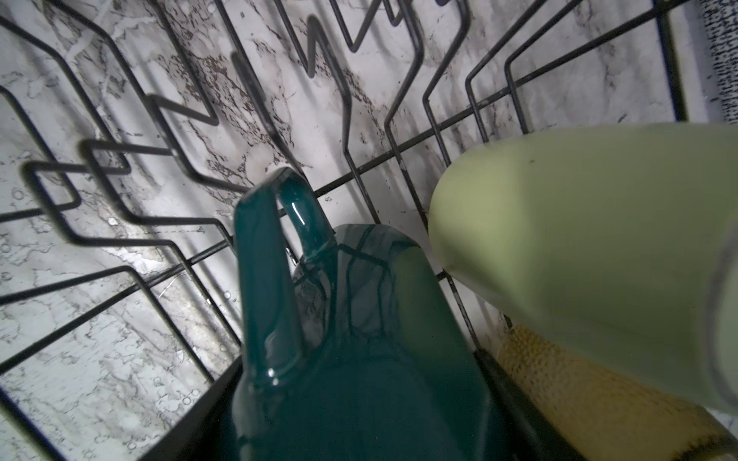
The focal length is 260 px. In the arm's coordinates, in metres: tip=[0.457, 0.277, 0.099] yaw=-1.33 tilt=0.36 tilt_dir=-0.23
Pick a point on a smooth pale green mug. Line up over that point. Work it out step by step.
Smooth pale green mug: pixel (582, 223)
Where the gripper would land: (334, 281)
Offset right in the picture ≈ 0.057 m
Offset up in the picture ≈ 0.053 m
Picture right, in the arm's axes = (cos(yaw), sin(yaw)) = (cos(-1.33), sin(-1.33)) = (0.238, -0.971)
Picture up, in the arm's axes = (-sin(yaw), cos(yaw)) = (0.971, 0.238)
Move = offset right · picture right + offset up · picture up = 0.057 · (0.238, -0.971) + 0.053 · (0.971, 0.238) = (0.065, -0.043) m
New position = tip + move = (0.457, 0.277) + (0.065, -0.043) = (0.522, 0.234) m
Distance to move = √(0.065² + (-0.043)²) = 0.078 m
Lined up already (within 0.02 m)? 0.078 ≥ 0.02, so no
